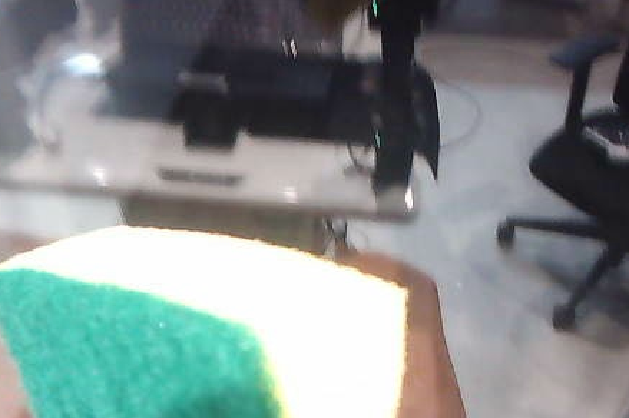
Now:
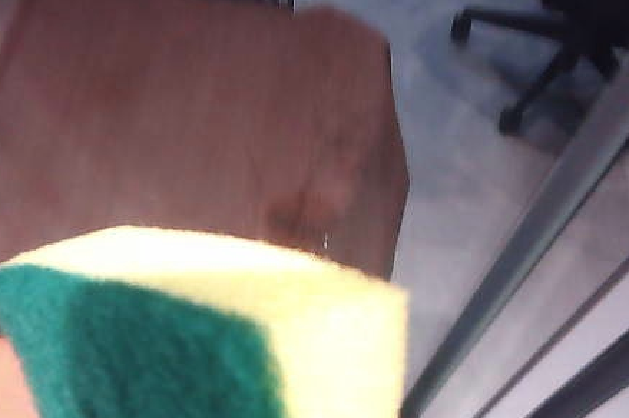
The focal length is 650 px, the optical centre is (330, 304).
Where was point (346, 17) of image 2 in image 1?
[394, 263]
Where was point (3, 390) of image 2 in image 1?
out of view
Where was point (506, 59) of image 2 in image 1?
[552, 258]
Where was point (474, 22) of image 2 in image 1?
[518, 228]
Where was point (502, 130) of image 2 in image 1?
[556, 327]
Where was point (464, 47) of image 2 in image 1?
[511, 250]
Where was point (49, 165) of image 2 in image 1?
out of view
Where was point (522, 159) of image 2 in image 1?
[580, 355]
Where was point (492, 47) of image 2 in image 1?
[538, 249]
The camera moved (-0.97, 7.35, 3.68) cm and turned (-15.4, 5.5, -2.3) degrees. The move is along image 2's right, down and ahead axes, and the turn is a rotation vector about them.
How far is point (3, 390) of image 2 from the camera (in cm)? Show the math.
In image 1: out of view, so can't triangulate
Depth ≈ 56.7 cm
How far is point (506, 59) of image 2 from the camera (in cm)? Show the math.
In image 1: (552, 258)
Lens distortion: small
Without the rotation = (552, 258) rotated by (15.4, -5.5, 2.3) degrees = (499, 87)
Parallax in y = 87 − 59 = 28 px
Pixels from centre = 87 − 304 = -217 px
Depth = (focal length × move down − pixels from centre × move ahead) ÷ parallax = (650 × 7.35 − (-217) × 3.68) ÷ 28 = (4777.5 − (-798.56)) ÷ 28 = 5576.06 ÷ 28 = 199.1 cm
